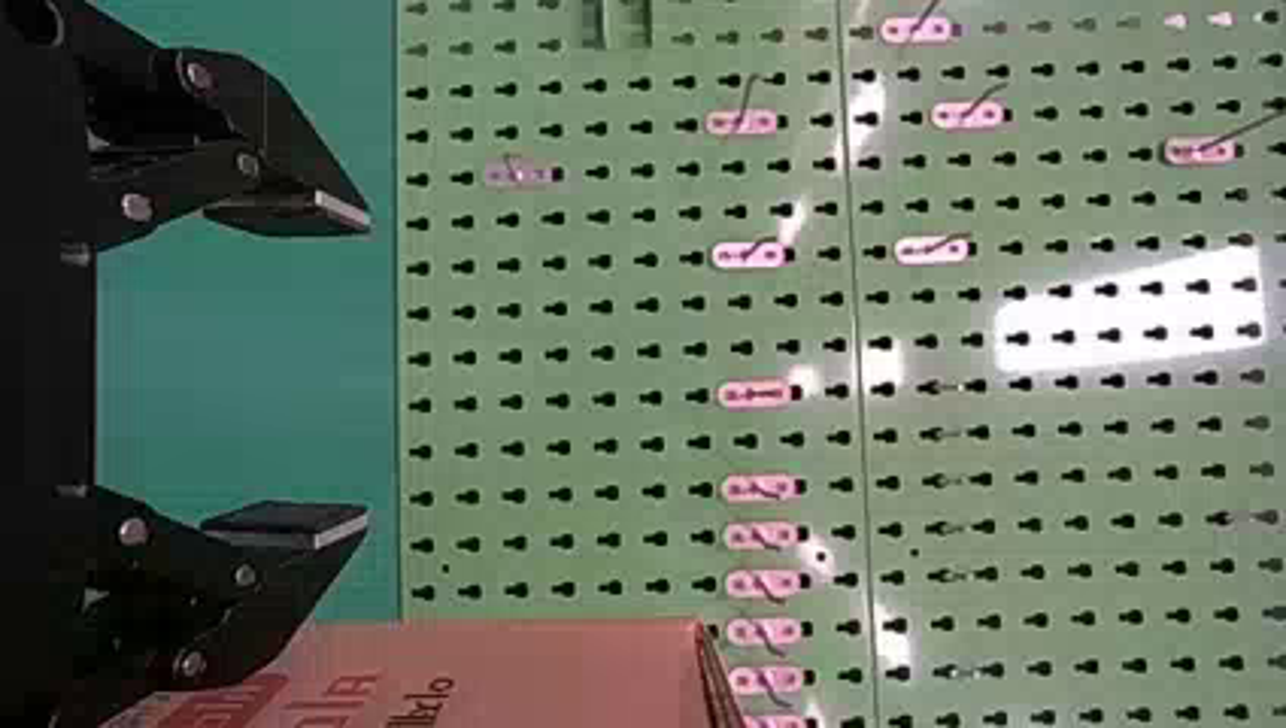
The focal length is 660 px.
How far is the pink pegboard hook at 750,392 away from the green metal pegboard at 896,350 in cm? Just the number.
16.8

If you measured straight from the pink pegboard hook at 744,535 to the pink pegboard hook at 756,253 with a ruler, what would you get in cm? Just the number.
31.2

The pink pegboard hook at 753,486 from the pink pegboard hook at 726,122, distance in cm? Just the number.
41.0

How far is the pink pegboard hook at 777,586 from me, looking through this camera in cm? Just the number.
71.7

